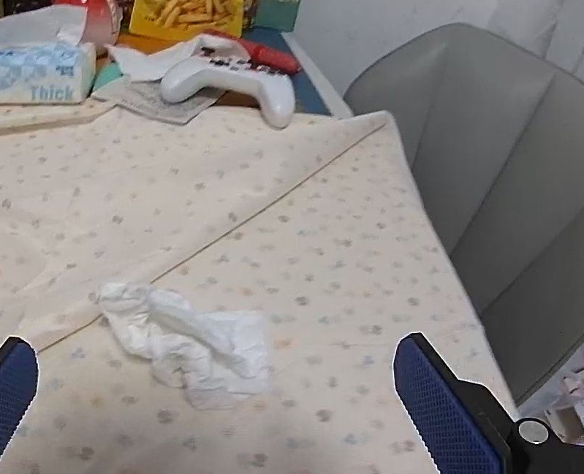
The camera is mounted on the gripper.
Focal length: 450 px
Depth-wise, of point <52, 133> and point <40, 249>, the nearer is point <40, 249>.
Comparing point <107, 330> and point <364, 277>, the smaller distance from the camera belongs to point <107, 330>.
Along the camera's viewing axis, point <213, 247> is 33.2 centimeters out.
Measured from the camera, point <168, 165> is 37.9 centimeters away.
